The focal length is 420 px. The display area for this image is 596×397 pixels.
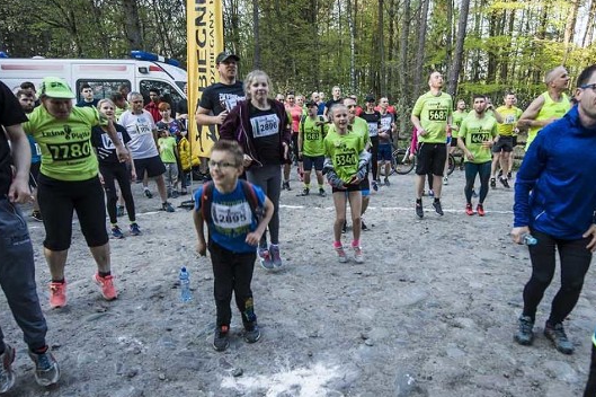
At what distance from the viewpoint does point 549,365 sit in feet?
9.80

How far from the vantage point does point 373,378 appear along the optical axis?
2972 mm

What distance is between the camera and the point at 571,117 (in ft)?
9.57

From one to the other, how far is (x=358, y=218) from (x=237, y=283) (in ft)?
7.52

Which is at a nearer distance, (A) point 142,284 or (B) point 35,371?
(B) point 35,371

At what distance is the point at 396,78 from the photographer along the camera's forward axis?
110 feet

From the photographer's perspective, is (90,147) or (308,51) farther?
(308,51)

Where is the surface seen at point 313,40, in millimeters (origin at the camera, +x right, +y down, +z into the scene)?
(1203, -10305, 28635)

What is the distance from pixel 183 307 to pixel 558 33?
91.2ft

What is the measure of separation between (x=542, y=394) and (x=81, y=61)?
1442 cm

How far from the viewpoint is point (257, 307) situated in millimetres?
4259

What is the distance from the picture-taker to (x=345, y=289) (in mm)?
4584

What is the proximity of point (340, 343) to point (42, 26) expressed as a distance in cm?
2236

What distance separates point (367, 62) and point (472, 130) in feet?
86.6

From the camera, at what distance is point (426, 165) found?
7407 mm

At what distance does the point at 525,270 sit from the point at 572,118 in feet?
8.75

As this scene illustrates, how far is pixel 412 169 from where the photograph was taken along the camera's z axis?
45.6 ft

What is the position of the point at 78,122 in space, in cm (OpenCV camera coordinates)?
(-209, -71, 437)

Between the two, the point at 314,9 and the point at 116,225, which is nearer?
the point at 116,225

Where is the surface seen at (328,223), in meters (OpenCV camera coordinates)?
(0.56, 0.46, 7.32)

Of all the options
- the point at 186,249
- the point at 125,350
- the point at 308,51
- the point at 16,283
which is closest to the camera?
the point at 16,283

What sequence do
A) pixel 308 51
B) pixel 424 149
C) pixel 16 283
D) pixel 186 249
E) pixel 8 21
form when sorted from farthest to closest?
pixel 308 51 → pixel 8 21 → pixel 424 149 → pixel 186 249 → pixel 16 283

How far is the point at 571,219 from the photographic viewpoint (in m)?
2.93
